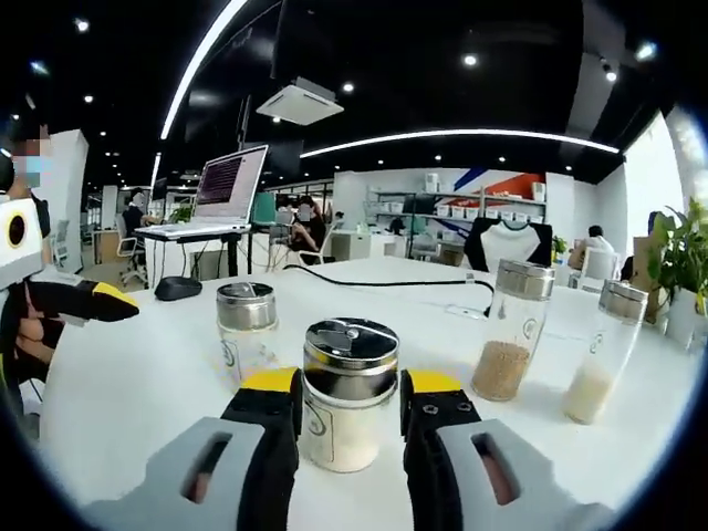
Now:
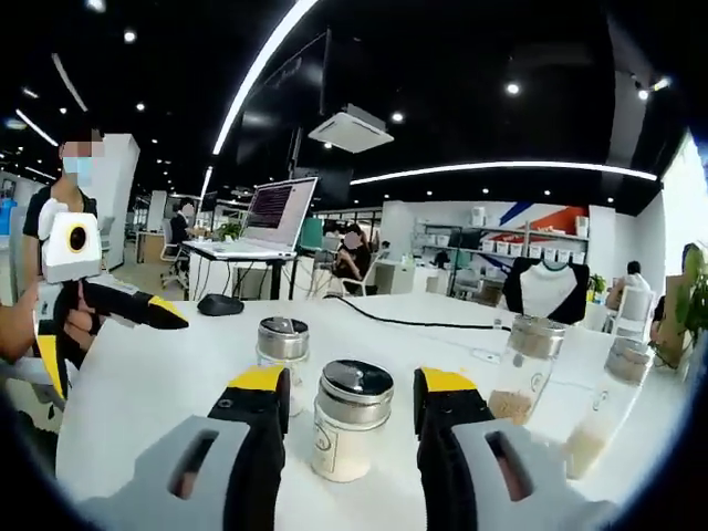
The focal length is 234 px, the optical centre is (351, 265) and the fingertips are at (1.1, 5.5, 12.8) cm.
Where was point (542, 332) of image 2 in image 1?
[532, 271]
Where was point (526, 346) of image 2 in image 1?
[516, 288]
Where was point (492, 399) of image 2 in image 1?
[487, 352]
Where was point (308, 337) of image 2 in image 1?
[274, 300]
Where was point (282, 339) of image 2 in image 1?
[245, 304]
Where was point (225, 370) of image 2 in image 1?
[191, 358]
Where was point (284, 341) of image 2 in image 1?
[248, 307]
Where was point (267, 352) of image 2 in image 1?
[230, 325]
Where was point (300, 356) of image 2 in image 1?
[268, 324]
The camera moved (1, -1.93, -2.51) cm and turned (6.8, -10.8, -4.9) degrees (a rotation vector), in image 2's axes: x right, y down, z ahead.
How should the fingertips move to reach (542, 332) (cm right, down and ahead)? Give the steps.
Match in image 1: (532, 271)
Lens distortion: too large to triangulate
Depth ~ 13.2 cm
Right of the camera ~ 14.9 cm
Down from the camera ~ 5.2 cm
From the fingertips = (right, down, depth) - fingertips = (14.9, 5.2, 13.2) - (1.1, 5.5, 12.8) = (13.8, -0.3, 0.4) cm
Would the fingertips close on that exact spot? no
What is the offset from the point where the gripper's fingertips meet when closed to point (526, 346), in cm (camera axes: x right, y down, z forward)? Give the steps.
Match in image 1: (516, 288)
Lens distortion: too large to triangulate
Depth ~ 14.1 cm
Right of the camera ~ 14.0 cm
Down from the camera ~ 6.5 cm
From the fingertips = (right, down, depth) - fingertips = (14.0, 6.5, 14.1) - (1.1, 5.5, 12.8) = (12.9, 1.0, 1.3) cm
Would the fingertips close on that exact spot? no
